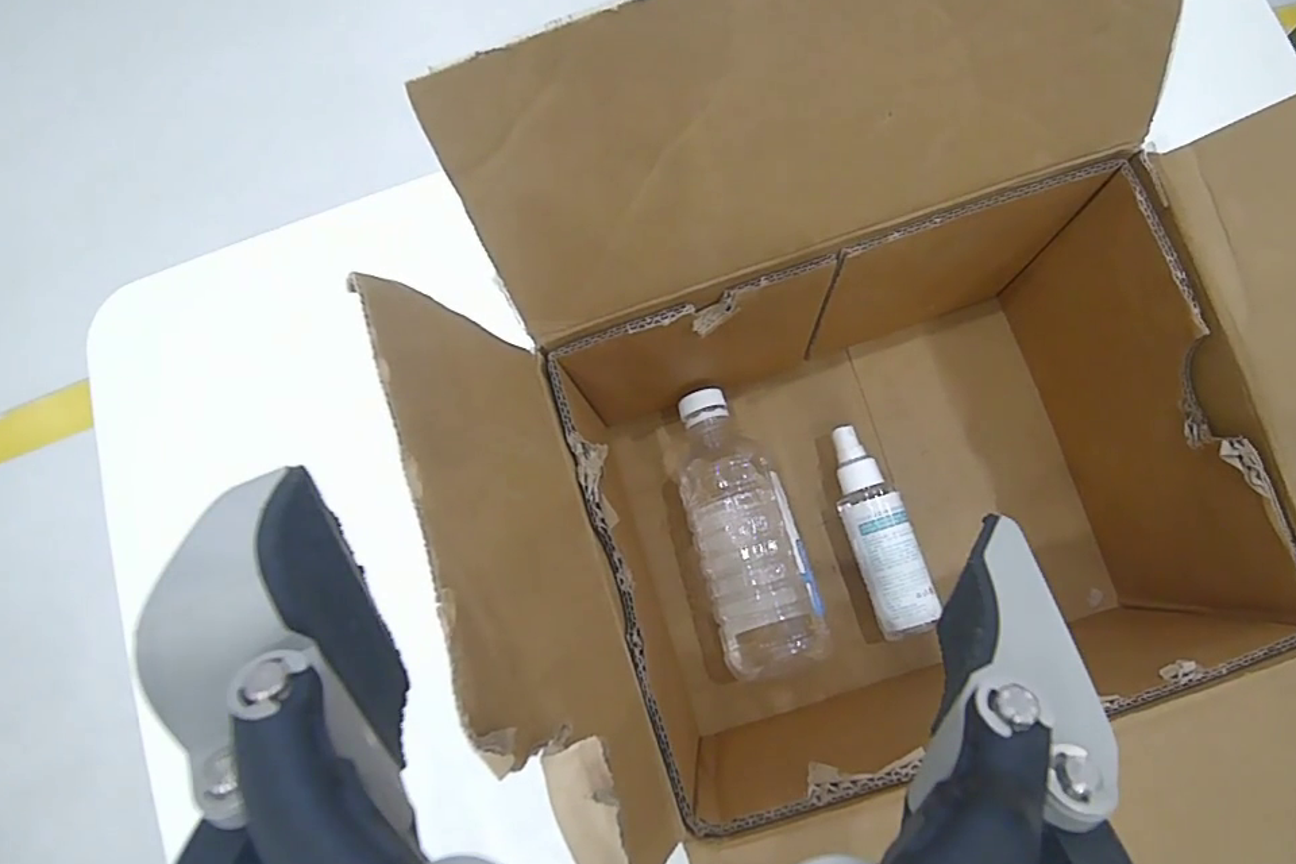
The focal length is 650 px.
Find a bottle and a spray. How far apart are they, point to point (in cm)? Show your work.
Bottle: at (752, 558), depth: about 39.1 cm
Spray: at (879, 525), depth: about 39.4 cm
Gap across the image: about 8.0 cm
Depth gap = 39.4 - 39.1 = 0.3 cm
Distance = sqrt(gap across the image^2 + depth gap^2) = sqrt(8.0^2 + 0.3^2) = 8.0 cm
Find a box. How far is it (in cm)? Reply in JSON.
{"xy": [841, 80], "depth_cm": 24.6}
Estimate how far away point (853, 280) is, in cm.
33.7
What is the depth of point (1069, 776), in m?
0.081
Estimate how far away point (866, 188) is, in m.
0.283
